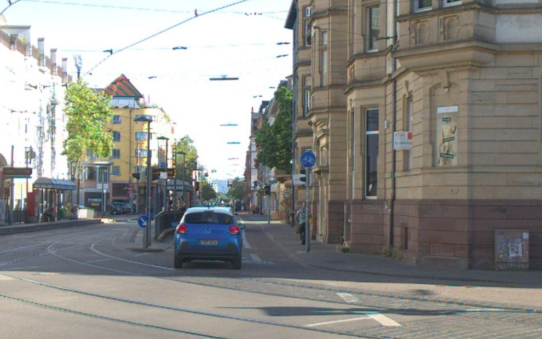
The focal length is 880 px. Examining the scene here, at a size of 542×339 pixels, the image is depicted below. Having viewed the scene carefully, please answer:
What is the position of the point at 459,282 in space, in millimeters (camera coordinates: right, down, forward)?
(4254, 2431, 20184)

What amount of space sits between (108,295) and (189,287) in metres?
2.10

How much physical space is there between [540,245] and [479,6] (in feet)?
19.5

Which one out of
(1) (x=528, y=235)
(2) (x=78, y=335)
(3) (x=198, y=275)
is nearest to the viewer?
(2) (x=78, y=335)

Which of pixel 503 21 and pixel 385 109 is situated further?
pixel 385 109

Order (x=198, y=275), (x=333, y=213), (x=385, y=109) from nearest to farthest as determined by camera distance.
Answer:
(x=198, y=275)
(x=385, y=109)
(x=333, y=213)

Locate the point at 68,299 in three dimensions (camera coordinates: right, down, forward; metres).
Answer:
(-3.51, 2.15, 15.10)

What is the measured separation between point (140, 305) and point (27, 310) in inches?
71.9

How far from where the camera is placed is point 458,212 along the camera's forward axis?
75.9ft

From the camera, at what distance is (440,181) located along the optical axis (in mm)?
23625

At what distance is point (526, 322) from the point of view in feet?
42.6

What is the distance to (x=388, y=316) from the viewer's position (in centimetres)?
1359

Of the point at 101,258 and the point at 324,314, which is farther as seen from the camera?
the point at 101,258

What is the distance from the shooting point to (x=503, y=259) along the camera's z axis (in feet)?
74.0

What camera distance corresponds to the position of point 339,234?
37.7m

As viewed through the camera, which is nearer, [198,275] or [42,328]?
[42,328]

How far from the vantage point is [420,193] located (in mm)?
24879

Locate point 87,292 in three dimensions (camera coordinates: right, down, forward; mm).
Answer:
(-3398, 2165, 16153)

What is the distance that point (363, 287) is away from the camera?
17713 mm

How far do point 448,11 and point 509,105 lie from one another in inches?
110

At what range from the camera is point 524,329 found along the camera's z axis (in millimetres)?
12327

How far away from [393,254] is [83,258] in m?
9.35

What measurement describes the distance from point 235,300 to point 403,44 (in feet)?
36.6
